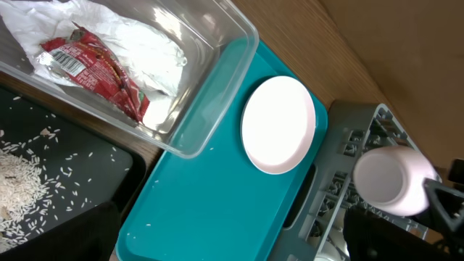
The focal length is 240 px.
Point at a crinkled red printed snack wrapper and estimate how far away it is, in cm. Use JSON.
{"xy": [77, 56], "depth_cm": 24.1}
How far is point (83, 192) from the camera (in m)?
0.306
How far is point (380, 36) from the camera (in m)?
0.501
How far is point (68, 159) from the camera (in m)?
0.293
